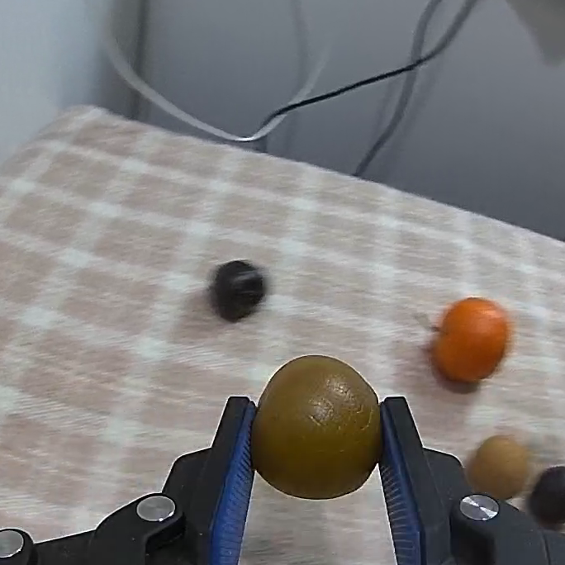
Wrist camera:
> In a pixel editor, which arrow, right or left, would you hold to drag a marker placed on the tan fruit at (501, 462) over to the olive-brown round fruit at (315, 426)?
left
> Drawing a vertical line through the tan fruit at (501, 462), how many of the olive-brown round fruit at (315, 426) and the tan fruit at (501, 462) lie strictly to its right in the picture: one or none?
none
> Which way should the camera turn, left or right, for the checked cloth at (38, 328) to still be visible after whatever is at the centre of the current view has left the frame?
left
